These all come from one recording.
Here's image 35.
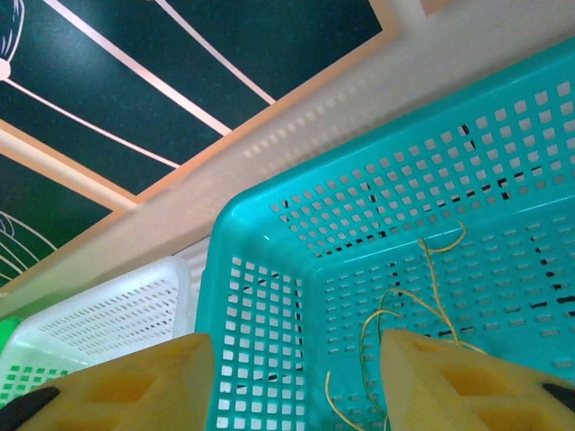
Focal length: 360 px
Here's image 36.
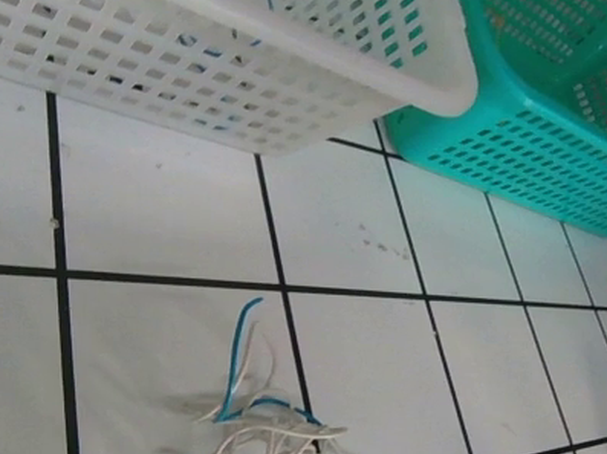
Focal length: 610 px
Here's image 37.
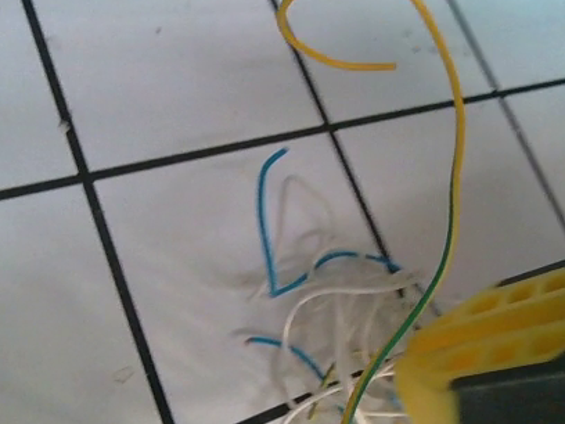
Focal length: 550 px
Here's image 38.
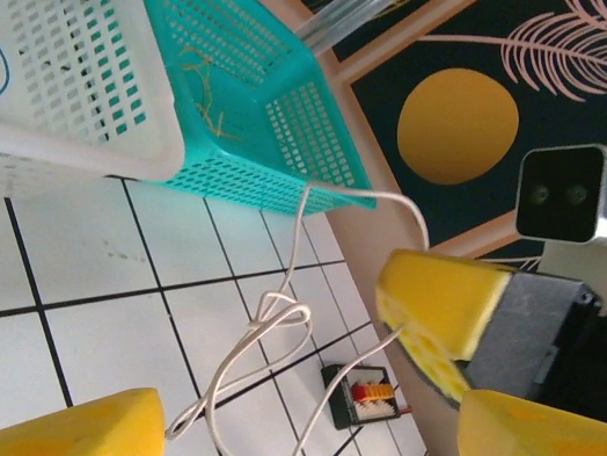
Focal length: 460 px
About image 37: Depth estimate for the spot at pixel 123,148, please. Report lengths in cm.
about 20.8cm
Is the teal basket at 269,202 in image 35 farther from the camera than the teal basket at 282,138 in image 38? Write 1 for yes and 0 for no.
0
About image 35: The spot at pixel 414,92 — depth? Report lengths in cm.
about 31.0cm
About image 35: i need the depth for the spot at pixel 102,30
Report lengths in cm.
about 26.0cm
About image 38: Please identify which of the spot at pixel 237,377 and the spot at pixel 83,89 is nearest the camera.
the spot at pixel 83,89
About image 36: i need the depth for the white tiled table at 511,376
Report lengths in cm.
about 35.8cm
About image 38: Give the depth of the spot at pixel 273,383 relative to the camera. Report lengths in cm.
about 42.4cm
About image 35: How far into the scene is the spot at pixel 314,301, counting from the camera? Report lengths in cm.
about 31.9cm
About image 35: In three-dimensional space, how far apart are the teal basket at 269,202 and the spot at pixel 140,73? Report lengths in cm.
about 15.1cm
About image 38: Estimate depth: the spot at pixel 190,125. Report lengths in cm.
about 31.1cm
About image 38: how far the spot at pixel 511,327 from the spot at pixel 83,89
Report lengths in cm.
about 28.9cm
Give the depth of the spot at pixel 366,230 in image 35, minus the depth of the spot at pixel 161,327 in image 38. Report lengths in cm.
-4.5cm
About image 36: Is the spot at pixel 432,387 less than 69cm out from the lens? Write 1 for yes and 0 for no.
1
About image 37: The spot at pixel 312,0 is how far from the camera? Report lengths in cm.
about 26.3cm
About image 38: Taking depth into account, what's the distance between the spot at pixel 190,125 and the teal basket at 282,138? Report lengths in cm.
about 35.2cm
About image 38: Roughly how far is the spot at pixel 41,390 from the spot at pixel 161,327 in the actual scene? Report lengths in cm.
about 10.2cm
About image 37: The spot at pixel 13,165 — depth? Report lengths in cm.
about 19.4cm
